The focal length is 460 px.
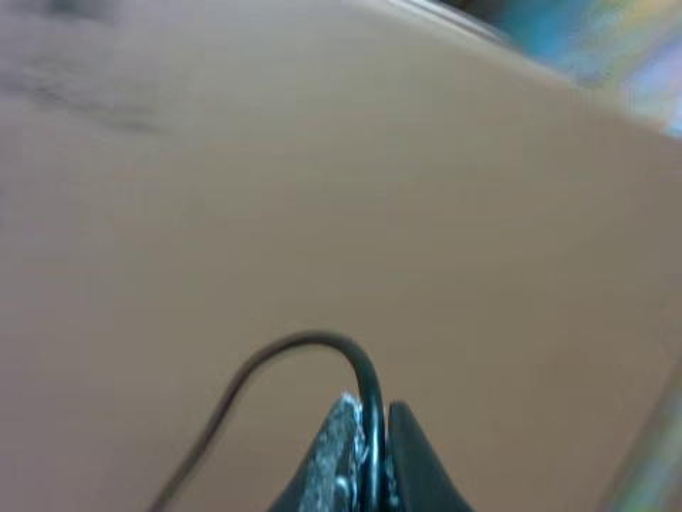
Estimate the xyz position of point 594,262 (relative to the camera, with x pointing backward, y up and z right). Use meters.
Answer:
(-0.399, -0.006, 0.230)

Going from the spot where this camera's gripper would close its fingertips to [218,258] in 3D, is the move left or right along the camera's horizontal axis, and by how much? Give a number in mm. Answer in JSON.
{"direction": "left", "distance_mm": 99}

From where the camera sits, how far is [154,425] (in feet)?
1.280

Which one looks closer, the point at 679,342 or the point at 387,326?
the point at 387,326

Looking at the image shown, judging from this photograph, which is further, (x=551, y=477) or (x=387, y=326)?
(x=551, y=477)

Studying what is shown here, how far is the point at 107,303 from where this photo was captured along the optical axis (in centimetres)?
35.4

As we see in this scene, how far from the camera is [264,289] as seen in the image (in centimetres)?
36.7

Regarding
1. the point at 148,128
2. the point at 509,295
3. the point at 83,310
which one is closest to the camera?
the point at 148,128

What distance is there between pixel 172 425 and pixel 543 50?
3.315 ft

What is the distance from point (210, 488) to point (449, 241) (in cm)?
30.0

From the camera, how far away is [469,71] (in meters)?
0.338

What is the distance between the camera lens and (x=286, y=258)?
0.361m

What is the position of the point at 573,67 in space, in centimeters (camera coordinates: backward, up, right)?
(-85.1, 36.6, 45.1)

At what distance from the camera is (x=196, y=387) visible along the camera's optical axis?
1.264ft

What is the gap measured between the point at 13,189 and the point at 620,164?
1.508ft

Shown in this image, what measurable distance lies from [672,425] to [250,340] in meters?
0.462

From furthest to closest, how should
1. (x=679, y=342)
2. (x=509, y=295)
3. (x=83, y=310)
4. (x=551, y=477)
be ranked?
(x=551, y=477), (x=679, y=342), (x=509, y=295), (x=83, y=310)

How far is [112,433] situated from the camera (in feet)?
1.270

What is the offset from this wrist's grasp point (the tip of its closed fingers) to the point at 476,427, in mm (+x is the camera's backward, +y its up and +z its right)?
(-343, -132, 124)

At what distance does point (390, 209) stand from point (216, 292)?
148 millimetres

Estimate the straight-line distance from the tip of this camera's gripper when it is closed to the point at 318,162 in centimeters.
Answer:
27.1

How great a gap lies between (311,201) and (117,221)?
13.6 cm

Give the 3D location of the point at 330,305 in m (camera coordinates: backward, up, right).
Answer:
(-0.378, -0.040, -0.008)

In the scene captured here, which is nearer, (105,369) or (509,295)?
(105,369)

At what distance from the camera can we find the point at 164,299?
358 mm

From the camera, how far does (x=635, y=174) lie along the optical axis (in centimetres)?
37.9

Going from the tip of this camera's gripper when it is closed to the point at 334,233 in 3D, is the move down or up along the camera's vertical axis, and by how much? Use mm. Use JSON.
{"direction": "up", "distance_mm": 52}
